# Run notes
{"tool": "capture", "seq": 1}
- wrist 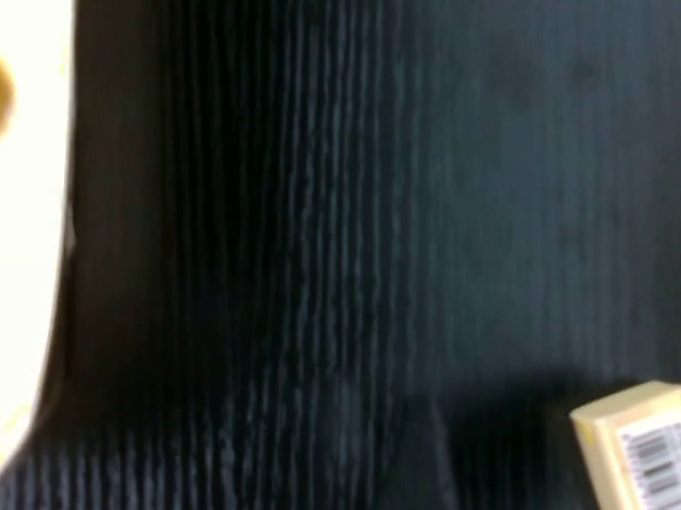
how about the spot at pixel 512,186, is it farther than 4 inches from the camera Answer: yes
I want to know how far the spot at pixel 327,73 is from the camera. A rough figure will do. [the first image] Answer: 6 inches
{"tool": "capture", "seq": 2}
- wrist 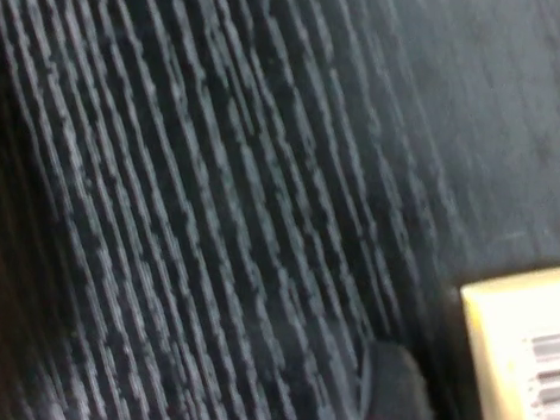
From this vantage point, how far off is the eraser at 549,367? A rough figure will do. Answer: 4 inches
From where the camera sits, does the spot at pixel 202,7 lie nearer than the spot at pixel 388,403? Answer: no
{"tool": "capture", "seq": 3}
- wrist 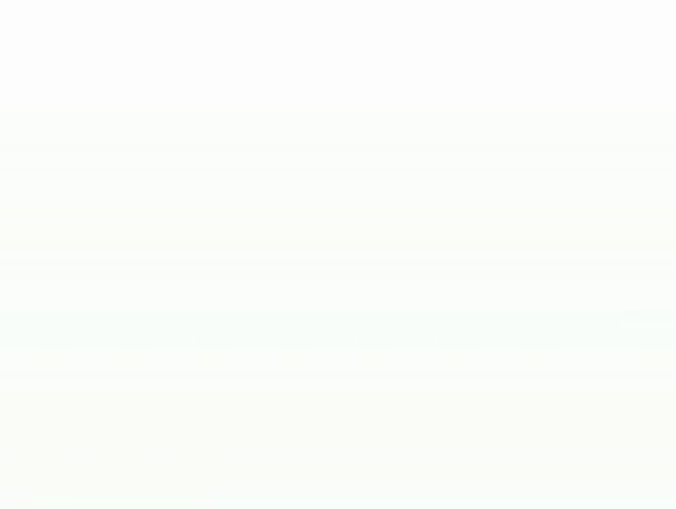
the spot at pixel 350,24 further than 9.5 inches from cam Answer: yes
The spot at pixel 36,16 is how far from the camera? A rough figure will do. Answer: 24 inches
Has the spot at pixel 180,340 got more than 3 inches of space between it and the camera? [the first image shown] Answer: yes
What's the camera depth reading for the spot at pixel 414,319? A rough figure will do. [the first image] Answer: 6 inches
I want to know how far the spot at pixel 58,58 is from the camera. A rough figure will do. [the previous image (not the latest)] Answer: 5 inches
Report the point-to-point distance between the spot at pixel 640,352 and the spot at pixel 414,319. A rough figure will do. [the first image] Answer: 2 inches
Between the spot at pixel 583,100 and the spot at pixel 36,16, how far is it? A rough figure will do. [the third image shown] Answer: 9 inches
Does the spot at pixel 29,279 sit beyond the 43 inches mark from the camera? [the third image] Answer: no
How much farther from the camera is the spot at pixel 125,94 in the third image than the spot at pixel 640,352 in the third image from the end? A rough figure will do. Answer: 18 inches
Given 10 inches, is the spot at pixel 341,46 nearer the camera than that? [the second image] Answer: yes
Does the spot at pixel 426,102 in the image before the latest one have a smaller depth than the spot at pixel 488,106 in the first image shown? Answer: yes
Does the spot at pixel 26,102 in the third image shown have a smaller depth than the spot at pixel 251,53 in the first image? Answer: no
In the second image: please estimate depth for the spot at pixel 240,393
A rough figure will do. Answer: 5 inches
